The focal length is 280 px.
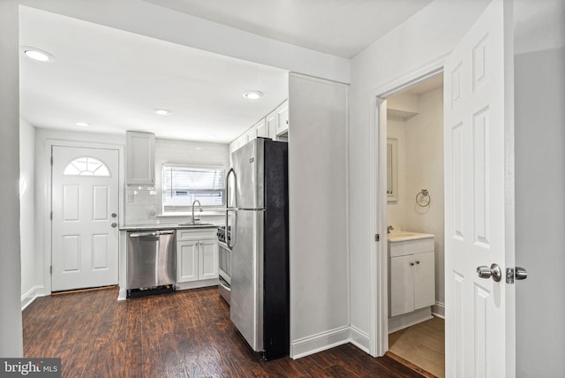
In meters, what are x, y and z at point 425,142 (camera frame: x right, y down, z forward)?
(1.70, -0.55, 3.29)

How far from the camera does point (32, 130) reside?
3.91m

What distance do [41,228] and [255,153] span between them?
147 inches

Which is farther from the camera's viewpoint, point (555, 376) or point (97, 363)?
point (97, 363)

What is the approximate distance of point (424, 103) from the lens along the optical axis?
10.9 ft

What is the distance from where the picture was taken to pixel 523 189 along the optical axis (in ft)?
4.88

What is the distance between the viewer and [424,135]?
10.9 feet

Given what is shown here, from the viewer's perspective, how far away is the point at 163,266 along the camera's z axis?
398 cm

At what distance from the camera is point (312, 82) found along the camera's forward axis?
97.3 inches

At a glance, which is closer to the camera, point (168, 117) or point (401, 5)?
point (401, 5)

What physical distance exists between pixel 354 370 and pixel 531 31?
93.7 inches

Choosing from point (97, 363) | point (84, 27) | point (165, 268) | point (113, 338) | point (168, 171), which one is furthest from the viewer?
point (168, 171)

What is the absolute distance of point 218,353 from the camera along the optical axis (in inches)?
91.6

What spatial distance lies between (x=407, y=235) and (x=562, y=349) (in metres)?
1.67

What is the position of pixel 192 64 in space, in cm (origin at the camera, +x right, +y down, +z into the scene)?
(-72, -100, 223)

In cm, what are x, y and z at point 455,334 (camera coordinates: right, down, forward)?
(97, 81, 156)

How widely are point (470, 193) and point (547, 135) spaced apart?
0.50 m

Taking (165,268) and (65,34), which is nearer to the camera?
(65,34)

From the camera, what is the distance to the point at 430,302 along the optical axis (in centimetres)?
291

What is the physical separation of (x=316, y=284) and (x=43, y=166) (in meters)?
4.23

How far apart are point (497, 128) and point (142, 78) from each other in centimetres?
262

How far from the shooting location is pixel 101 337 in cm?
263

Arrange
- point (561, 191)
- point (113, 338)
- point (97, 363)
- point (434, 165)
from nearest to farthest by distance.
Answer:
point (561, 191)
point (97, 363)
point (113, 338)
point (434, 165)
